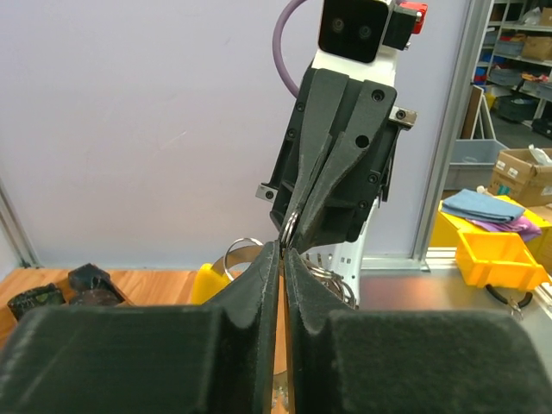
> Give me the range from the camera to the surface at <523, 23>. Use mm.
4642 mm.
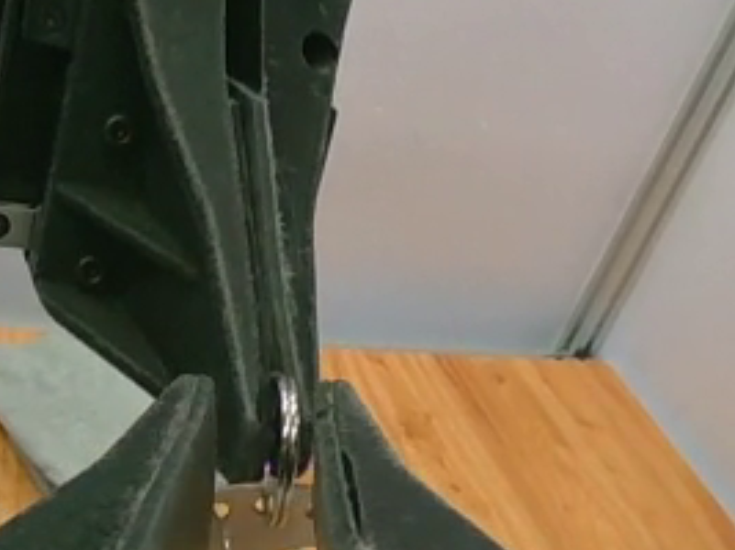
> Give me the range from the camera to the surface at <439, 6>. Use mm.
885 mm.
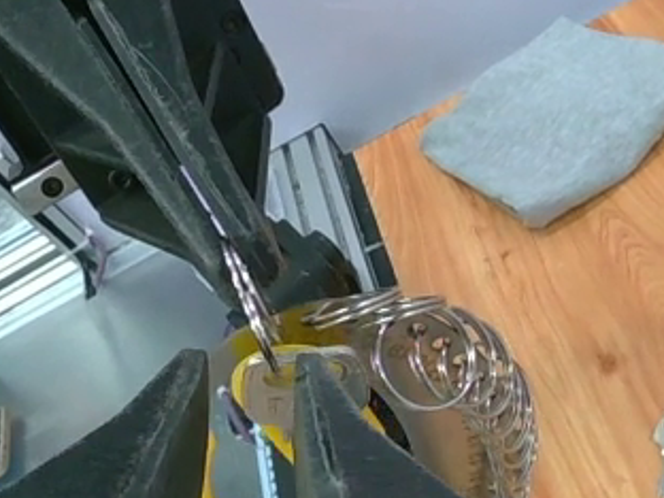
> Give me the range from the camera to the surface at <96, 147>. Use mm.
197 mm.
